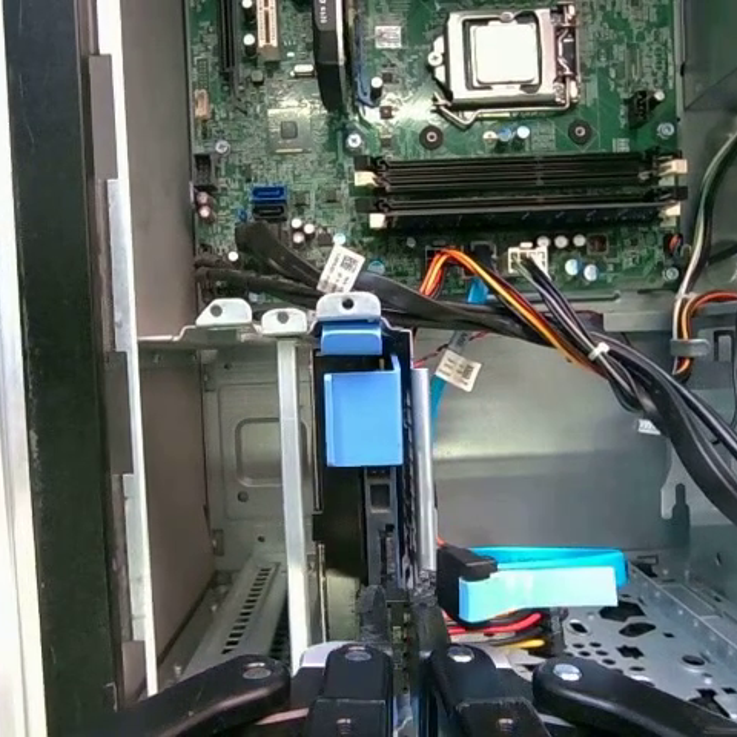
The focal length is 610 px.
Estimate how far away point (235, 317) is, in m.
0.165
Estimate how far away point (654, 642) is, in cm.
24.8
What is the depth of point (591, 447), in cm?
32.8
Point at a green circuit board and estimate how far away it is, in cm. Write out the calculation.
Position in the image: (625, 37)
Edge pixels: (194, 146), (676, 146)
Apparent size = 676 - 194 = 482 px
True size ≈ 24.4 cm
Depth = focal length · true size / apparent size = 610 · 24.4 / 482 = 30.9 cm
